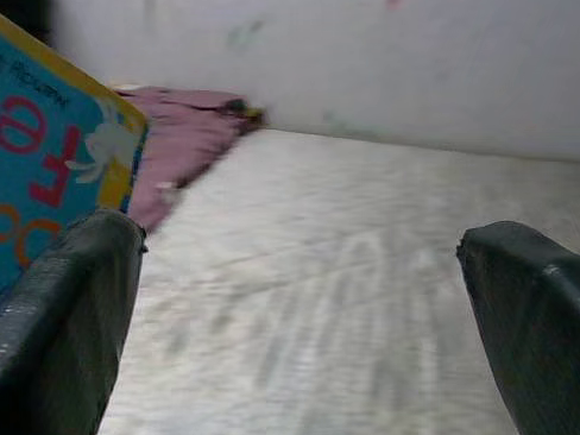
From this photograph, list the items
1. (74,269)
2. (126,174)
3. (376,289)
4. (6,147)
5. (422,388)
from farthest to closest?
(376,289) > (422,388) > (126,174) > (6,147) > (74,269)

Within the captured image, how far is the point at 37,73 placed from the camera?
0.222m

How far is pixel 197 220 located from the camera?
962mm

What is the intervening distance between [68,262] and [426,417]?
578 mm

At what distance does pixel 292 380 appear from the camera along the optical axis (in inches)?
23.74

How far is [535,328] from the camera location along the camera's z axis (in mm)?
77

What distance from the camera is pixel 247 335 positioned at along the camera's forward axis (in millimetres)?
674

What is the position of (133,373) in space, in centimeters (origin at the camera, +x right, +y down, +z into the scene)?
(-19.7, 19.6, 59.9)

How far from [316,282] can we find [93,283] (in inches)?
29.00

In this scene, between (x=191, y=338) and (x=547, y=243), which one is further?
(x=191, y=338)

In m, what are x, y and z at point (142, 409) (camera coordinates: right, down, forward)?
(-0.172, 0.222, 0.552)

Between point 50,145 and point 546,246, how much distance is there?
8.53 inches

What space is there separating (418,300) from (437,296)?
0.036m

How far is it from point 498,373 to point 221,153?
48.44 inches

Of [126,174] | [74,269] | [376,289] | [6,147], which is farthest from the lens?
[376,289]

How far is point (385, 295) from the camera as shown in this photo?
775mm

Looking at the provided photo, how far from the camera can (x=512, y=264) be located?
0.083 meters

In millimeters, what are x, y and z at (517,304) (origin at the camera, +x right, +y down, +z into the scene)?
(38, 14, 82)

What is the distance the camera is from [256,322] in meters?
0.698

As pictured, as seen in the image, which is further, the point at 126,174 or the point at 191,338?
the point at 191,338

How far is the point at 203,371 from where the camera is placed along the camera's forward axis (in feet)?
1.993

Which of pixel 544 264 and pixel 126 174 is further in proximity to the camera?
pixel 126 174

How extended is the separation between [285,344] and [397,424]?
17.7 centimetres
